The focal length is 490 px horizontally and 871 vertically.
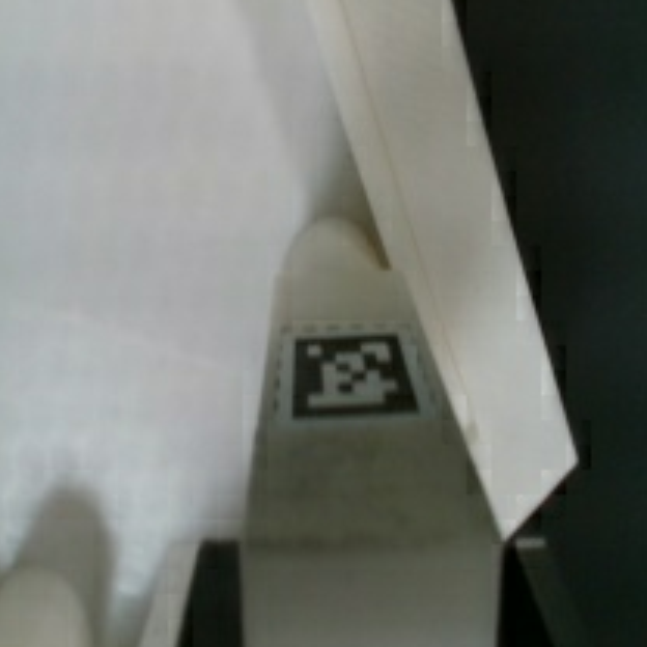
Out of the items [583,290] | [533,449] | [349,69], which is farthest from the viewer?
[583,290]

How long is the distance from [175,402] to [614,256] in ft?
0.445

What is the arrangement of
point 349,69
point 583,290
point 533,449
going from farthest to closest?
point 583,290
point 533,449
point 349,69

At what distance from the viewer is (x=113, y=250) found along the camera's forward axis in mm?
139

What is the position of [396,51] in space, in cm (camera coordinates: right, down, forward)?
(1.6, -3.4, 10.9)

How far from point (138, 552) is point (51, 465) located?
0.030 m

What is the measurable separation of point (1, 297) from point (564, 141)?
164mm

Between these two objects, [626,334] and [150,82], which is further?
[626,334]

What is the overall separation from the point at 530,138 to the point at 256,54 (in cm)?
7.9

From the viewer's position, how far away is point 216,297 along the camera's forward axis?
0.471 feet

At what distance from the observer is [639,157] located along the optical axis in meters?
0.145

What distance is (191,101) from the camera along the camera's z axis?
13.3 centimetres

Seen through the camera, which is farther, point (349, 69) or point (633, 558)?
point (633, 558)

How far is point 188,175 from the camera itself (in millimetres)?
137

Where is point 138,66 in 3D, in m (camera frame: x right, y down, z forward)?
(-0.049, -0.038, 0.131)

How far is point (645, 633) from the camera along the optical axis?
0.177 metres

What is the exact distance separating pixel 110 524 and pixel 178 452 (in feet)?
0.085

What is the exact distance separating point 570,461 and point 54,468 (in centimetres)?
14.9

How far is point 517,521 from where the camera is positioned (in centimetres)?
13.4

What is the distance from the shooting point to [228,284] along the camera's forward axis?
5.63 inches

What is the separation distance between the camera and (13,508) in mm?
152

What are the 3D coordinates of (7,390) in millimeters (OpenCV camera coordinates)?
(-93, 11, 145)

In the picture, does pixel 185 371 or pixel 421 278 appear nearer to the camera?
pixel 421 278
